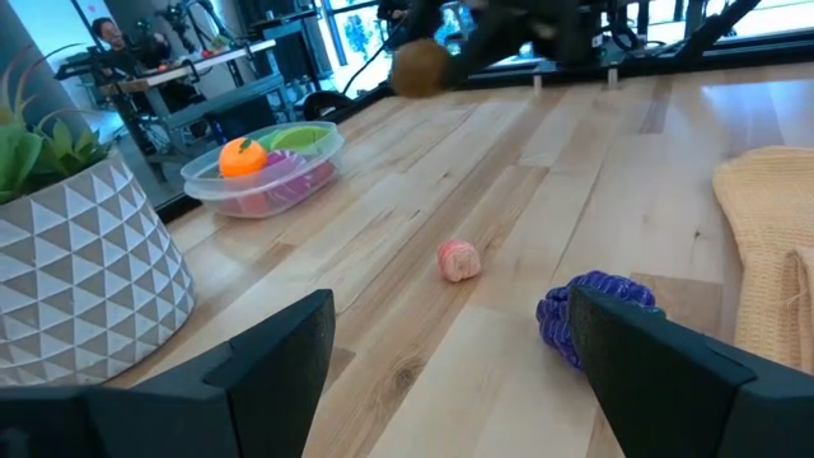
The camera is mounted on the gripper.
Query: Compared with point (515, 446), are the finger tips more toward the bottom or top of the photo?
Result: top
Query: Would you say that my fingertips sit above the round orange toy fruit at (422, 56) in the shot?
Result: nope
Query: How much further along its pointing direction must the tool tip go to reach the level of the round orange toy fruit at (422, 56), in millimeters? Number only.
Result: 266
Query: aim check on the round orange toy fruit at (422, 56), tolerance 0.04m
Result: nope
